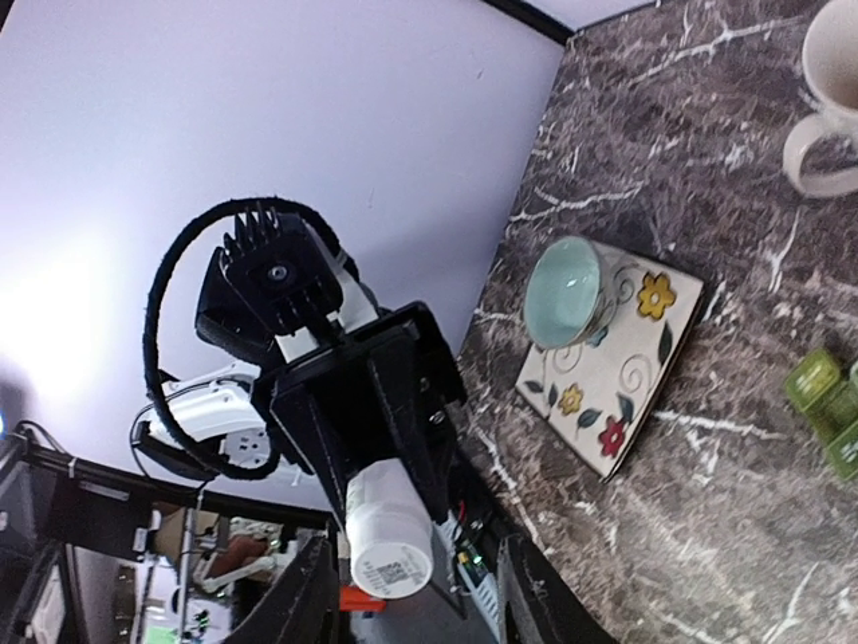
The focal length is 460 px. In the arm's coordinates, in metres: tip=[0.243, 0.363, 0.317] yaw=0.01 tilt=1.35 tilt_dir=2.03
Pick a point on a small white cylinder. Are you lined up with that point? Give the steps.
Small white cylinder: at (389, 523)
Spot straight below the gripper: (821, 520)
Error right in the image: about -0.039 m
Error up in the image: about 0.014 m
Image right, in the arm's axes = (cos(yaw), sin(yaw)) = (cos(0.01), sin(0.01)) = (1.000, 0.010)
Image up, in the arm's axes = (-sin(yaw), cos(yaw)) = (-0.010, 1.000)
Move = error right * image right + error up * image up = -0.039 * (1.000, 0.010) + 0.014 * (-0.010, 1.000) = (-0.039, 0.014) m
Goal = tip + move = (0.243, 0.363) + (-0.039, 0.014) = (0.204, 0.377) m
Length of the move = sqrt((-0.039)^2 + 0.014^2) = 0.041 m
Lined up (within 0.02 m)? 0.041 >= 0.02, so no
